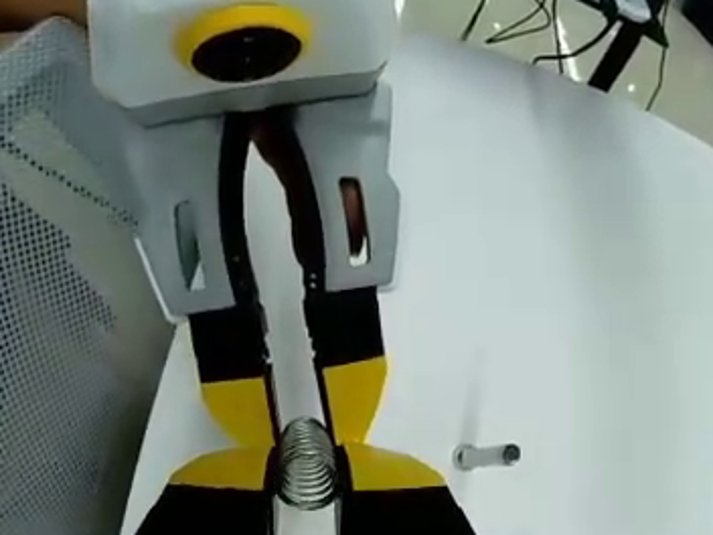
Query: How much distance separates the camera from the bare pin at pixel (489,456)? Reply in plain English.
Result: Relative to the camera, the bare pin at pixel (489,456) sits at a depth of 200 millimetres.
Query: Find the depth of the surface at (304,43). Reply in plain English.
Result: By my estimate, the surface at (304,43) is 77 millimetres from the camera.
Query: Judging from the image, how far is the surface at (317,475) from the bare pin at pixel (489,456)? Reply in plain English.
Result: The distance from the surface at (317,475) to the bare pin at pixel (489,456) is 132 millimetres.
Query: For this image, determine the depth of the surface at (185,90). Reply in plain English.
Result: The depth of the surface at (185,90) is 88 millimetres.
Query: Find the depth of the surface at (317,475). Reply in plain English.
Result: The photo places the surface at (317,475) at a depth of 103 millimetres.
Query: What is the depth value of the surface at (43,45)? Reply in plain English.
Result: The photo places the surface at (43,45) at a depth of 143 millimetres.
Query: For this photo, is the surface at (148,353) or the surface at (138,19) closer to the camera? Reply in plain English.
Result: Of the surface at (148,353) and the surface at (138,19), the one in front from the camera's view is the surface at (138,19).
